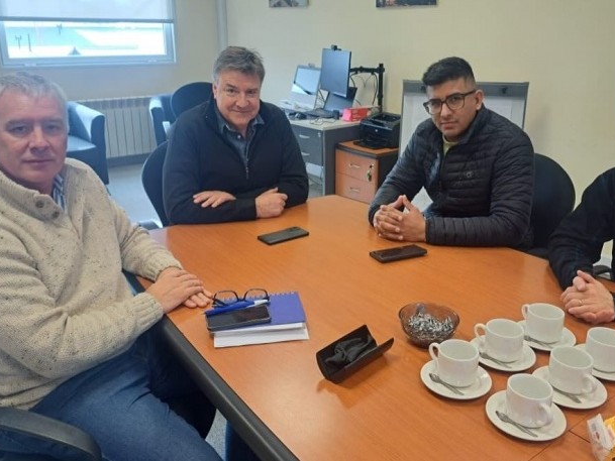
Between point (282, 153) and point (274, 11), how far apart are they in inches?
145

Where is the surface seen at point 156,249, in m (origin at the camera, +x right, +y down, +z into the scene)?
(-0.45, 0.06, 1.63)

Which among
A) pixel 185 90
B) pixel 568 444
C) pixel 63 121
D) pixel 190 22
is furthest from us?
pixel 190 22

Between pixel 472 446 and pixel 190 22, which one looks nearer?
pixel 472 446

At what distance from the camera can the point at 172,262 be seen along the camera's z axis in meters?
1.58

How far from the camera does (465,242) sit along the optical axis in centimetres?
176

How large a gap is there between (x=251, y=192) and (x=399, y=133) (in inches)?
85.0

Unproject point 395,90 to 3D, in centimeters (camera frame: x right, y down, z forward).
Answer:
(70, -112, 435)

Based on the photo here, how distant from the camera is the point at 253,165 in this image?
2.20 meters

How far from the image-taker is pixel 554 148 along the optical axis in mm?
3312

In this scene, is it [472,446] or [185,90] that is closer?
[472,446]

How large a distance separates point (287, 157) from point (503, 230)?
93cm

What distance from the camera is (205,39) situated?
6.30 metres

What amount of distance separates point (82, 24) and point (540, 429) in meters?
5.88

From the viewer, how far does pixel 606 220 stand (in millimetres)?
1586

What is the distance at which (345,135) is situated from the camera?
14.2 ft

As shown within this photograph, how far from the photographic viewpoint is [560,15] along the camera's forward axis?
10.3 feet

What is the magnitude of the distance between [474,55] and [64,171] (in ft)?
9.81

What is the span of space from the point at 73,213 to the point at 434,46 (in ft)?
10.5

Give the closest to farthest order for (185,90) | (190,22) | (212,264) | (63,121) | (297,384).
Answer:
(297,384) < (63,121) < (212,264) < (185,90) < (190,22)

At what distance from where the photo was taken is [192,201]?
6.63 ft

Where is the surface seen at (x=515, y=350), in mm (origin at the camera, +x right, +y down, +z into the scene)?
(421, 243, 1097)

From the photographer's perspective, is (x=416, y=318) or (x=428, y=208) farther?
(x=428, y=208)
